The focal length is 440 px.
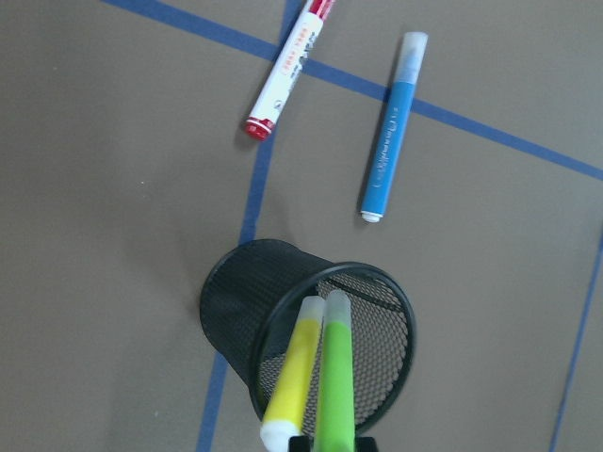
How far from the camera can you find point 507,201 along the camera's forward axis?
0.410m

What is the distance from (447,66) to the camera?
0.352 metres

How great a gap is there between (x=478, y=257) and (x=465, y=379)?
0.119 metres

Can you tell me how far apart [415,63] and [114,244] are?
0.242 m

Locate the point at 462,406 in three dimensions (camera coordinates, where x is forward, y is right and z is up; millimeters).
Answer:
(422, 155, -173)

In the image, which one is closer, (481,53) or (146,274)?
(146,274)

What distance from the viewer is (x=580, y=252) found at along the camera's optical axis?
48.1 centimetres

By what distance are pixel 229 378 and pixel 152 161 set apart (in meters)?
0.153

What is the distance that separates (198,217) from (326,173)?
97mm

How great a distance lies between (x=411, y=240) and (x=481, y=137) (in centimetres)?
11.4

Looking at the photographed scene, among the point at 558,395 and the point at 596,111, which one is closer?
the point at 596,111

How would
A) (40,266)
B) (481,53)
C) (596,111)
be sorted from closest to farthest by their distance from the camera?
(40,266), (481,53), (596,111)

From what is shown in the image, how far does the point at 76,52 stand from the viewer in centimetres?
23.2

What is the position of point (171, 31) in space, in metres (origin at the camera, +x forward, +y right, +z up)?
(0.252, -0.075, 0.113)

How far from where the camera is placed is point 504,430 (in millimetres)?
460

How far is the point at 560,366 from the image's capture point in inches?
19.33

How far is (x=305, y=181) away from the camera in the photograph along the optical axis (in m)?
0.307

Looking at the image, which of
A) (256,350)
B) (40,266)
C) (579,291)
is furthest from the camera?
(579,291)

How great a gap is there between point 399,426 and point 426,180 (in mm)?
216

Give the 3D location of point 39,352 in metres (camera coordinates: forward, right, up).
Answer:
(0.244, -0.147, -0.070)

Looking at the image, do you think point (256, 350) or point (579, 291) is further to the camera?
point (579, 291)

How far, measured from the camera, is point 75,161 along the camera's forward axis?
23.9 cm

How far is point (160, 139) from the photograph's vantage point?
258mm
